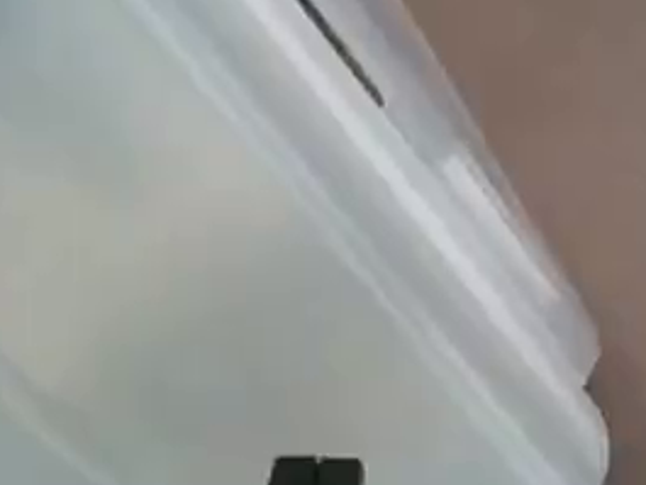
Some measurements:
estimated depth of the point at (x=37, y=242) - 28 centimeters.
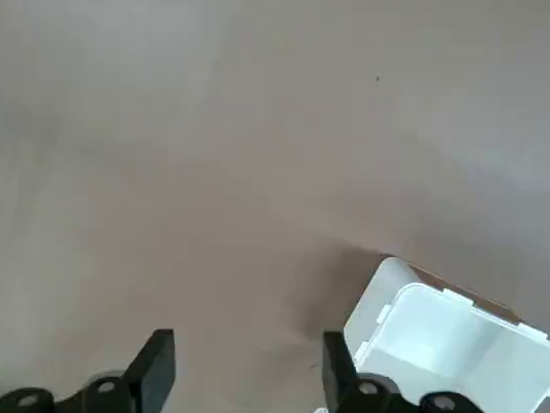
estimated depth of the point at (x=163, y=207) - 52 centimeters.
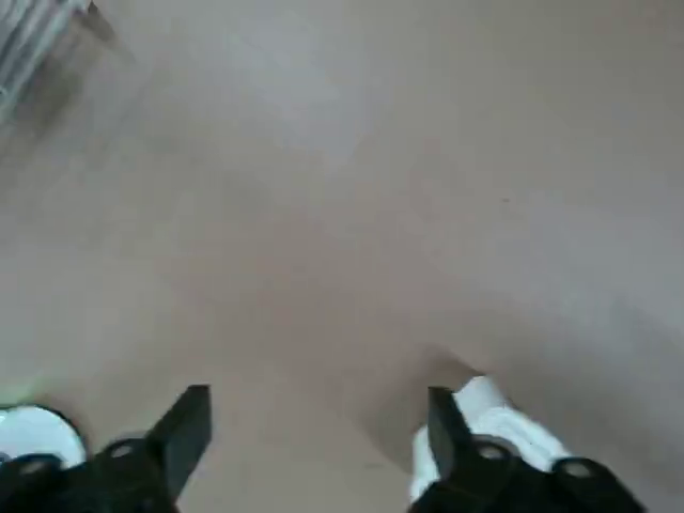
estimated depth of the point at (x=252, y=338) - 56 centimeters.
